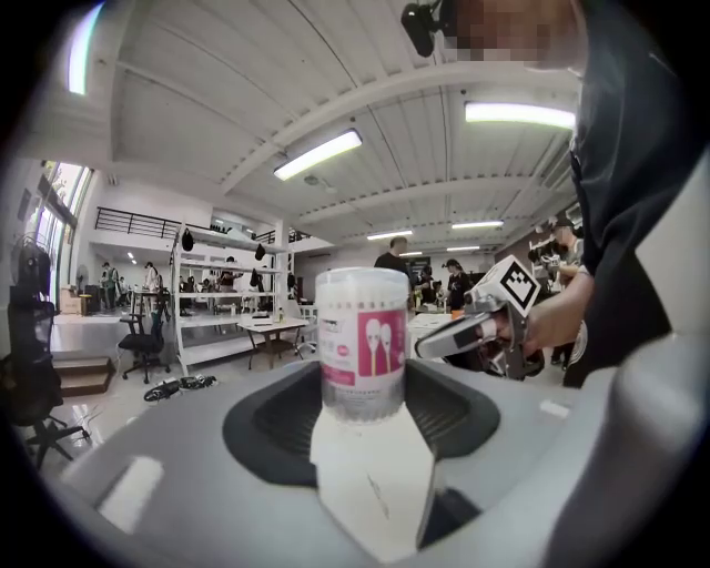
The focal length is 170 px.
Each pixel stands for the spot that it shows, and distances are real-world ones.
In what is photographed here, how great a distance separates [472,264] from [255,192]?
7127mm

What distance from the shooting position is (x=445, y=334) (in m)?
0.177

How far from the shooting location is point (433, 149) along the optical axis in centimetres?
174.3

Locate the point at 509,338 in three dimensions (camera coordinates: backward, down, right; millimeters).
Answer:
(-156, 69, 185)

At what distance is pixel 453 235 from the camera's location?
5219 mm

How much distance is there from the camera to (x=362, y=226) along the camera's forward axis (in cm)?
477.8

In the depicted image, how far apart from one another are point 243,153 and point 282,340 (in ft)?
8.832

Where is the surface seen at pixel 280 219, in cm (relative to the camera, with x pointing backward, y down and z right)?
(-341.5, -142.4, -175.1)

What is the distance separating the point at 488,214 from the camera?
336.9cm

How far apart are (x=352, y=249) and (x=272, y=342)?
4.304 metres

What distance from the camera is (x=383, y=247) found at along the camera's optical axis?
5.554m

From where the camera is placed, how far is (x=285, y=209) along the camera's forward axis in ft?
11.577

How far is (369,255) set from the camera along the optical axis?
18.372 feet

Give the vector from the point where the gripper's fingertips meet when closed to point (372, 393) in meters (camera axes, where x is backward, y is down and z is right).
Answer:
(0.034, 0.003, -0.001)

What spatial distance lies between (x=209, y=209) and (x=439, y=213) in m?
9.630

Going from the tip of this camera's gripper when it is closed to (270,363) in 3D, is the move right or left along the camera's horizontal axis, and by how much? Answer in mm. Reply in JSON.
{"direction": "left", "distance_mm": 1028}

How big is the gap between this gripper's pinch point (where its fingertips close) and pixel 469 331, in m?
0.132

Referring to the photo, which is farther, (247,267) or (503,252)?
(503,252)

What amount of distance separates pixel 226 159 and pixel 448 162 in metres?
3.213

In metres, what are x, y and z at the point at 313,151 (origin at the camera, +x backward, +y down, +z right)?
(-1.472, -1.392, -0.475)

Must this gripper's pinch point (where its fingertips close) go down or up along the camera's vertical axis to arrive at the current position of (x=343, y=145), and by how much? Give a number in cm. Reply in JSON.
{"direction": "up", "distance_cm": 144.3}

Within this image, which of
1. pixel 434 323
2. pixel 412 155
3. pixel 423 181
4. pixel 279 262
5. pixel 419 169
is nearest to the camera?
pixel 434 323

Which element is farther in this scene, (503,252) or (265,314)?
(503,252)

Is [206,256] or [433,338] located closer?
[433,338]

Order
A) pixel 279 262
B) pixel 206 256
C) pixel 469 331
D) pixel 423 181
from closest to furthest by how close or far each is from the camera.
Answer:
pixel 469 331
pixel 423 181
pixel 279 262
pixel 206 256

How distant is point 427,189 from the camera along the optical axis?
2.552m

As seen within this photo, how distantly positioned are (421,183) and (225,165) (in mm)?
3198
